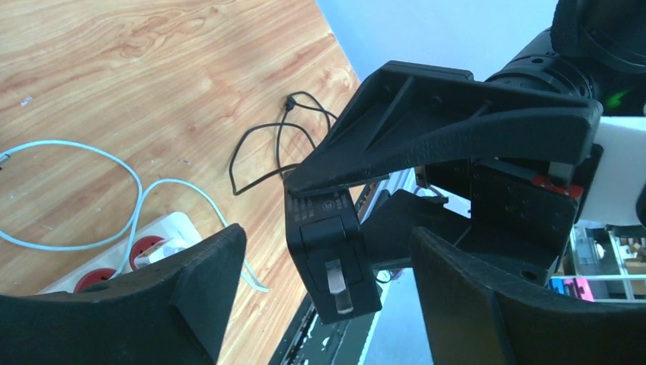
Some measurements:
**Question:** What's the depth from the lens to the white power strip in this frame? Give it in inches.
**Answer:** 12.0

